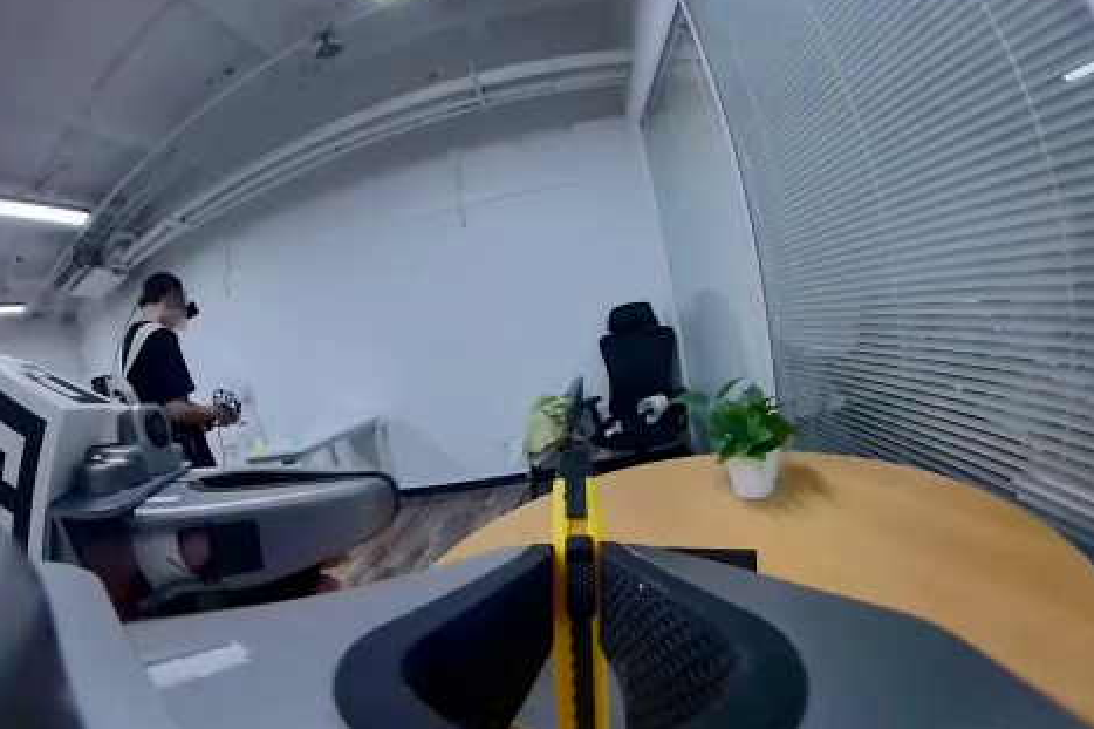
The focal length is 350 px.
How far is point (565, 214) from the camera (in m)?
2.353
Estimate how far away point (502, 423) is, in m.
2.523
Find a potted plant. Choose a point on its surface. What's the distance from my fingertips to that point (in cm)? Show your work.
Where the fingertips would meet: at (557, 528), depth ≈ 10.7 cm
Potted plant: at (748, 427), depth ≈ 59.3 cm
Forward = object depth - fingertip depth = 59.3 - 10.7 = 48.6 cm
Right of the fingertips ≈ 31.0 cm
Down from the fingertips ≈ 6.4 cm
Total distance = √(forward² + right² + down²) = √(48.6² + 31.0² + 6.4²) = 58.0 cm
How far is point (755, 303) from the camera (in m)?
1.202
